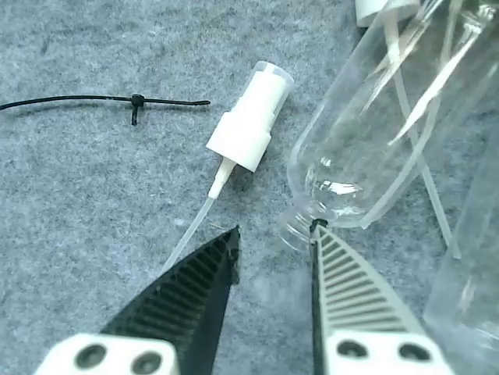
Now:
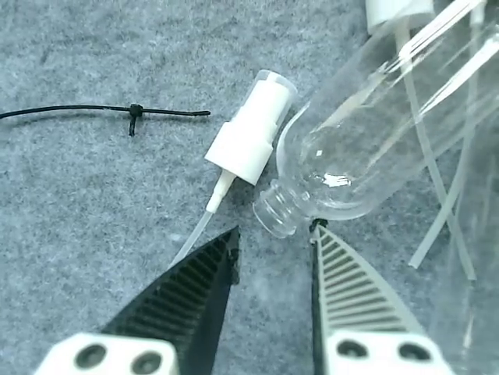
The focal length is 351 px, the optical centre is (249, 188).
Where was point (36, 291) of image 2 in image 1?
[46, 275]
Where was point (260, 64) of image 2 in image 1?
[258, 54]
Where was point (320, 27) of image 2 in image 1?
[315, 18]
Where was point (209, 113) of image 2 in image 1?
[209, 103]
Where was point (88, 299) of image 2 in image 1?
[97, 281]
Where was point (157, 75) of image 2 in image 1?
[157, 65]
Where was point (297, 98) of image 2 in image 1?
[293, 87]
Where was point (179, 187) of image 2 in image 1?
[181, 174]
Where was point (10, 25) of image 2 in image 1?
[9, 15]
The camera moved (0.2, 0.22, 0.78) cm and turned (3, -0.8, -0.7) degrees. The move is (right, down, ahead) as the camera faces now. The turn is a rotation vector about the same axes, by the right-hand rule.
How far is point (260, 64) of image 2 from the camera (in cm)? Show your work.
Same point in image 1: (258, 54)
Lens distortion: small
Corrected for the turn = (258, 54) rotated by (-3, 0.8, 0.7) degrees = (264, 75)
Disparity in y = 75 − 64 = 11 px
Pixels from centre = 75 − 188 = -113 px
Depth = (focal length × move down − pixels from centre × move ahead) / disparity = (351 × 0.22 − (-113) × 0.78) / 11 = (77.22 − (-88.14)) / 11 = 165.36 / 11 = 15.0 cm
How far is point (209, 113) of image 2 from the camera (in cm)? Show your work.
Same point in image 1: (209, 103)
Lens distortion: small
Corrected for the turn = (209, 103) rotated by (-3, 0.8, 0.7) degrees = (215, 122)
Disparity in y = 122 − 113 = 9 px, too small to triangulate
Depth ≈ 15.5 cm
